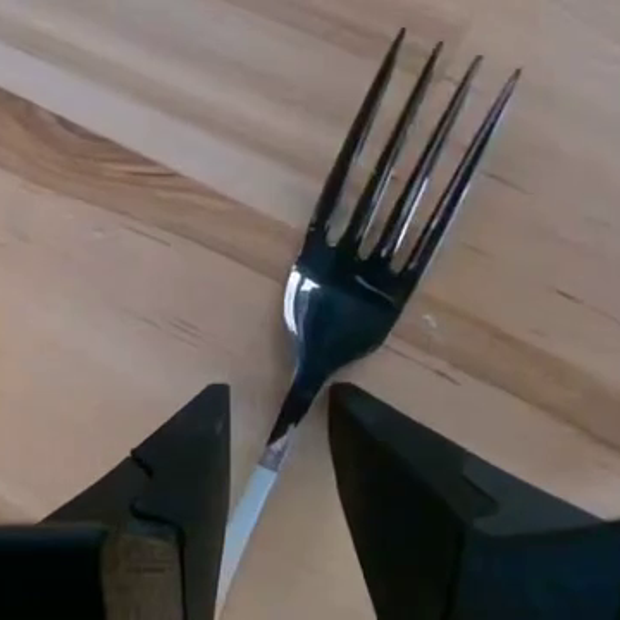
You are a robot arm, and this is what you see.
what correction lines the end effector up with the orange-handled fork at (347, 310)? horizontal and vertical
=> 0.9 cm to the right and 2.1 cm up
